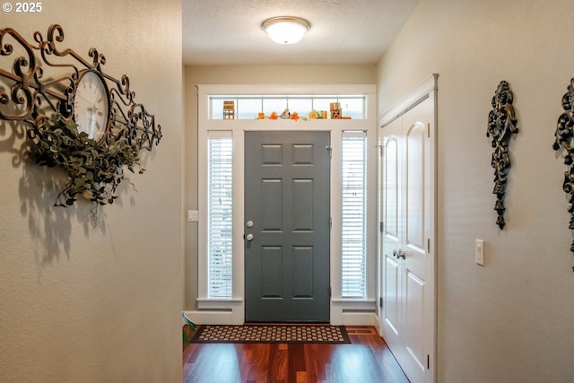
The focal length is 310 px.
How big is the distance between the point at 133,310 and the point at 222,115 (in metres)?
2.54

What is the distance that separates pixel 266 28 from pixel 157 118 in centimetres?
151

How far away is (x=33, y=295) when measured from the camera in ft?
2.31

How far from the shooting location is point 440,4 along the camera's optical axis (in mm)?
1872

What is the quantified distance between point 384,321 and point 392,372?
1.85 feet

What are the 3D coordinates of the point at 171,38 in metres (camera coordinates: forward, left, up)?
(1.53, 0.57, 0.75)

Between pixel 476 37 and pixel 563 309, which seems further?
pixel 476 37

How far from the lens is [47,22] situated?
75 cm

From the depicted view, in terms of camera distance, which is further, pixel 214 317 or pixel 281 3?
pixel 214 317

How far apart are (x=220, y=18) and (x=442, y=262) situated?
2.33 meters

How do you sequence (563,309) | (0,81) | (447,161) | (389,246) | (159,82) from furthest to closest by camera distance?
(389,246)
(447,161)
(159,82)
(563,309)
(0,81)

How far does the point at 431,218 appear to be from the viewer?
77.5 inches

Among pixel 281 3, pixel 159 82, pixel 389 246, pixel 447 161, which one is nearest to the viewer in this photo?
pixel 159 82

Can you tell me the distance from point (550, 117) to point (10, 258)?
1.58 metres

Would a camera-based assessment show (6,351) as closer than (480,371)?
Yes

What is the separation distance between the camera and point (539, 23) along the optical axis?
43.9 inches

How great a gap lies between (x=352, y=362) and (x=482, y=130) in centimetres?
206

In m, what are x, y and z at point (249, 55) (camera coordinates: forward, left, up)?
(3.07, 0.37, 1.34)

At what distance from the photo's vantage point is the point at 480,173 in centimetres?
148

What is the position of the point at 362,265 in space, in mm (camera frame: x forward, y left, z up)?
(3307, -802, -778)

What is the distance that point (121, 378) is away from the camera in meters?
1.07

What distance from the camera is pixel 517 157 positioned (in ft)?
4.01

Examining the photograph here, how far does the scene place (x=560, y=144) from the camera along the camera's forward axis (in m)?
0.99
